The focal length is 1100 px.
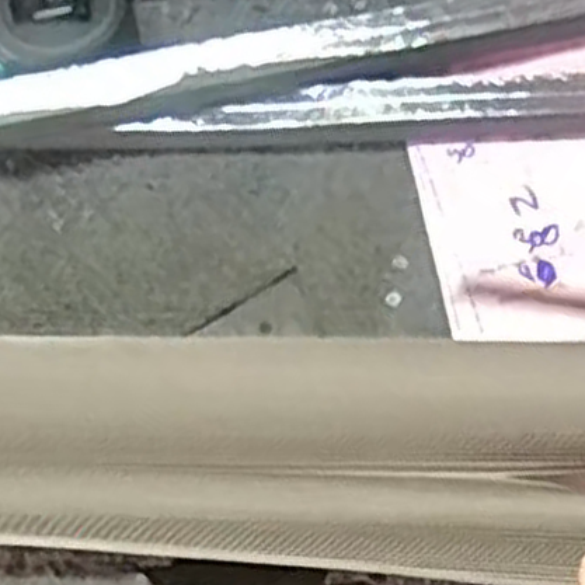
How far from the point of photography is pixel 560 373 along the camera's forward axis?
1.368 feet

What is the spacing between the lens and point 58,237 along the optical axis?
0.476 meters

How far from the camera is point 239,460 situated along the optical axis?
1.340ft

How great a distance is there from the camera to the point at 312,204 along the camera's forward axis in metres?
0.479

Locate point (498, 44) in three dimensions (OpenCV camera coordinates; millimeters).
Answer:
(89, -106, 493)

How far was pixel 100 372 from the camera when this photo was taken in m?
0.423

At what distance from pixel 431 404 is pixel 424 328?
0.147ft

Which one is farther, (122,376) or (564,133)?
(564,133)

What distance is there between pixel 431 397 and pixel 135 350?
0.116 metres

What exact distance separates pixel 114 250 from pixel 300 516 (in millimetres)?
148

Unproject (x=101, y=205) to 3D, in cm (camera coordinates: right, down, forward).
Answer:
(-8.2, -3.7, 48.2)

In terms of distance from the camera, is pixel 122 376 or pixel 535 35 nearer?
pixel 122 376

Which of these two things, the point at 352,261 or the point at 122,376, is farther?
the point at 352,261

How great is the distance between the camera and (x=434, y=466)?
15.97 inches

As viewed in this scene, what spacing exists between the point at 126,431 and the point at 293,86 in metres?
0.169

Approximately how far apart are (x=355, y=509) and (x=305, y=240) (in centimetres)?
12.5

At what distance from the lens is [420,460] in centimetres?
40.7

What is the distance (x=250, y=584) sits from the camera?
408 millimetres

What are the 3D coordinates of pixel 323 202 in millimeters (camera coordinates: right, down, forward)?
(13, -38, 479)

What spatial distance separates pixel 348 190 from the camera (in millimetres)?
481

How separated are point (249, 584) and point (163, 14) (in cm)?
26.7
